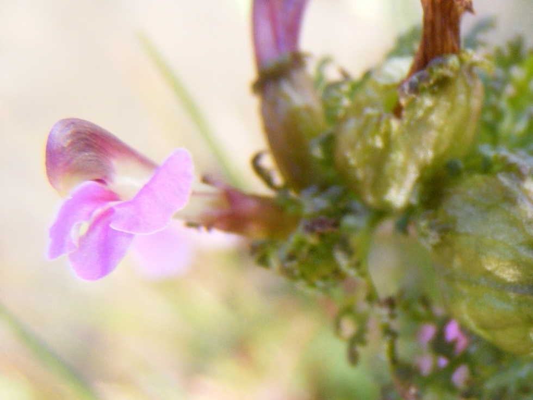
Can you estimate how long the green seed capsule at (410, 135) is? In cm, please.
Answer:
1.3 cm.
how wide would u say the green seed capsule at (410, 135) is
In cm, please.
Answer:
0.8 cm.
